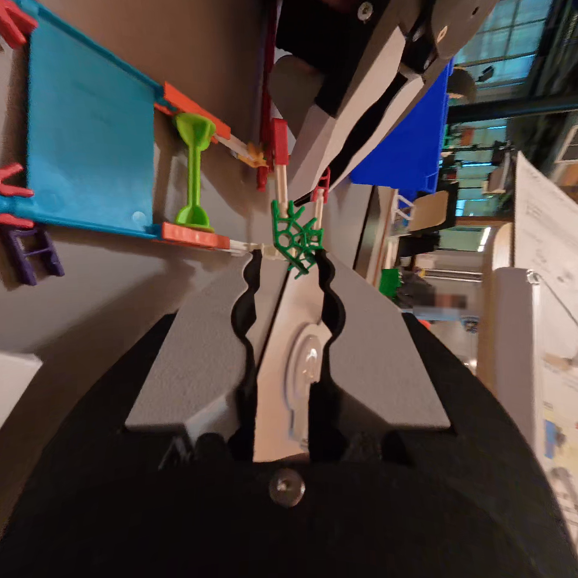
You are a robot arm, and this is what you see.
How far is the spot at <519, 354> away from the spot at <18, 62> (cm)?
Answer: 28 centimeters.
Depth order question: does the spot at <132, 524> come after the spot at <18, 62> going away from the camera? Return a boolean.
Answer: False
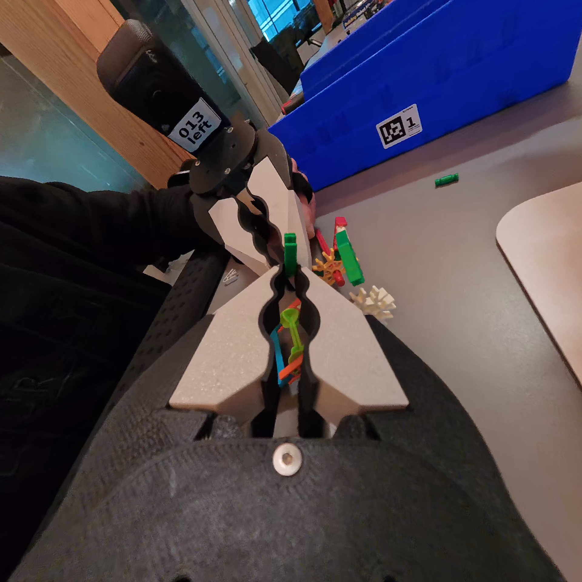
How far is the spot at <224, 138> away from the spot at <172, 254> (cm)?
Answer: 30 centimeters.
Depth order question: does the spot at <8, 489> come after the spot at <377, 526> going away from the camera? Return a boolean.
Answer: True
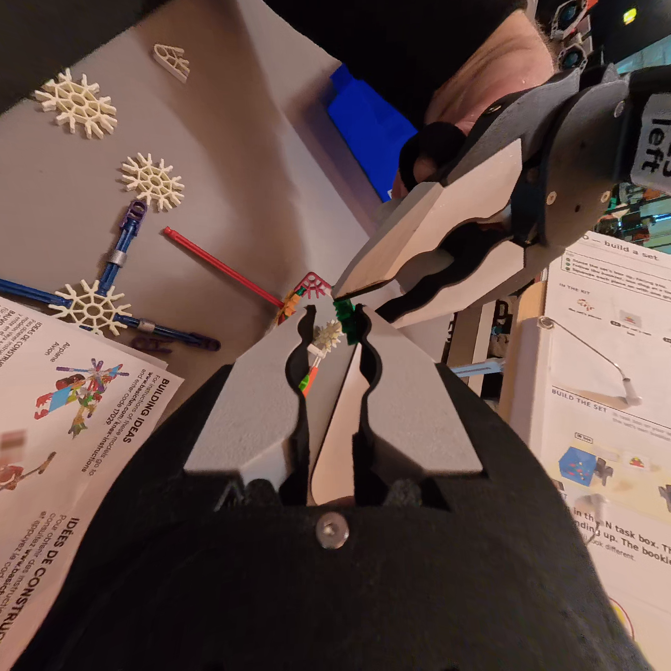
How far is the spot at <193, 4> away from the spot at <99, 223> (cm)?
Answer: 21 centimeters.
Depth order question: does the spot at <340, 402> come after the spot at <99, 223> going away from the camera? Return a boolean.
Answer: True
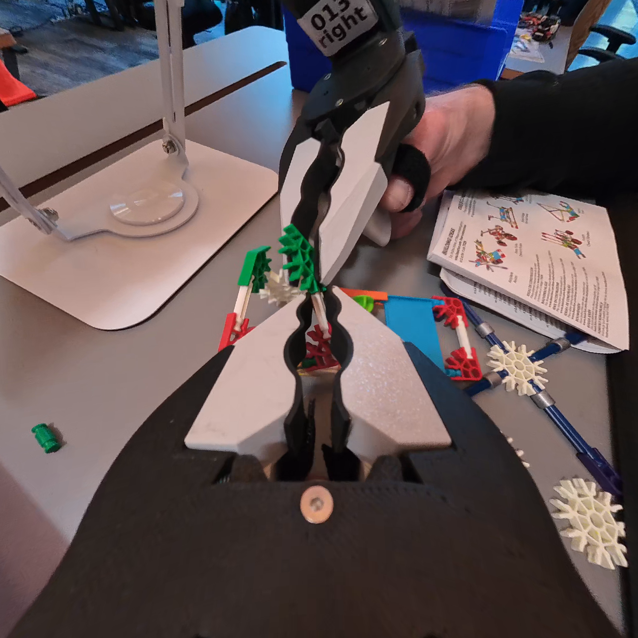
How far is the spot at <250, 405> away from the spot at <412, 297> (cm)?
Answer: 18 centimeters.
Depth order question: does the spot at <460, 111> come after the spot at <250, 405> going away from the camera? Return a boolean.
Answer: True
